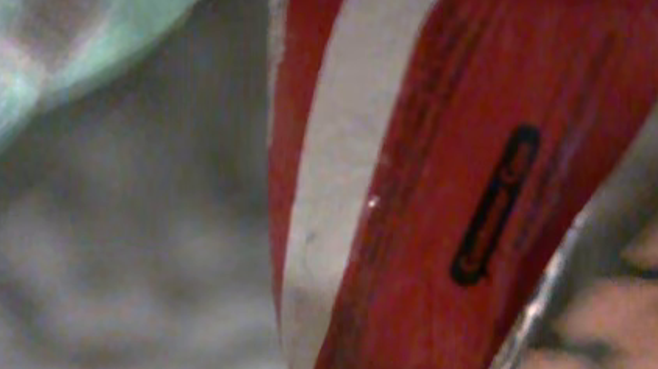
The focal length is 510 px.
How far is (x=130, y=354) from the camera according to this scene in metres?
0.15

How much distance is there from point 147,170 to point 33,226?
0.03 m

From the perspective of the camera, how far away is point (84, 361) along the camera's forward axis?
151 mm

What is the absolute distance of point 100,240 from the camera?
0.461 feet

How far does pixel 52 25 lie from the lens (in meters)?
0.11

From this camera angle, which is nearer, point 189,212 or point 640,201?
point 189,212

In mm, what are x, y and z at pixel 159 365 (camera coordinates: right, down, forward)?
(-52, 56, 157)

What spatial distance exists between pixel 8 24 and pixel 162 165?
0.148 feet

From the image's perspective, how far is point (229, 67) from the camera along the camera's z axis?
0.435 feet

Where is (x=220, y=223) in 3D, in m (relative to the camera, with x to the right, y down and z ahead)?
(-0.030, 0.011, 0.146)

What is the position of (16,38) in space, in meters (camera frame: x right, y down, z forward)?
(-0.063, -0.029, 0.109)

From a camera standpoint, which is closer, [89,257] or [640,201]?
[89,257]

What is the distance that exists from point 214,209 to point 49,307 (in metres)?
0.05

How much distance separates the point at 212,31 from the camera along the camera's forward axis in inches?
5.08

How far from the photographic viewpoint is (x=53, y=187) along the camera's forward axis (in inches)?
5.28

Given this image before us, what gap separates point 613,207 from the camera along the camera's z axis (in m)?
0.17

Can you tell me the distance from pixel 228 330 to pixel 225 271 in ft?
0.07

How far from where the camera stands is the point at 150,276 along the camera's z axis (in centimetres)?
14.7

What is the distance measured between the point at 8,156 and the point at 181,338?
0.224ft

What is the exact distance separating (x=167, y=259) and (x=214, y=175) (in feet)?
0.09

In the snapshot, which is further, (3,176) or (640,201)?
(640,201)
